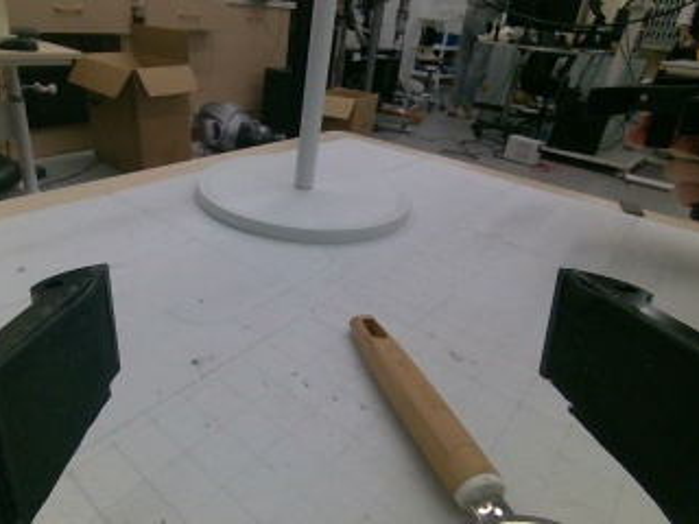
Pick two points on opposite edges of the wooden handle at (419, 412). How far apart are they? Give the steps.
Actual size ≈ 1.8 cm
Endpoints: (405, 422), (440, 399)
Size in pixels = √((440 - 405)² + (422 - 399)²) = 42 px
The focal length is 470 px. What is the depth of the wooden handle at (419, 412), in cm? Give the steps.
Depth = focal length × actual size / size in pixels = 470 × 1.8 / 42 = 20.1 cm
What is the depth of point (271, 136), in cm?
266.3
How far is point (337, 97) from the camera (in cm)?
273.1
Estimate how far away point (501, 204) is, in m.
0.51
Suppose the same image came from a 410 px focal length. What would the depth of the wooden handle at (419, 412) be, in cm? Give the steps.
Depth = focal length × actual size / size in pixels = 410 × 1.8 / 42 = 17.6 cm
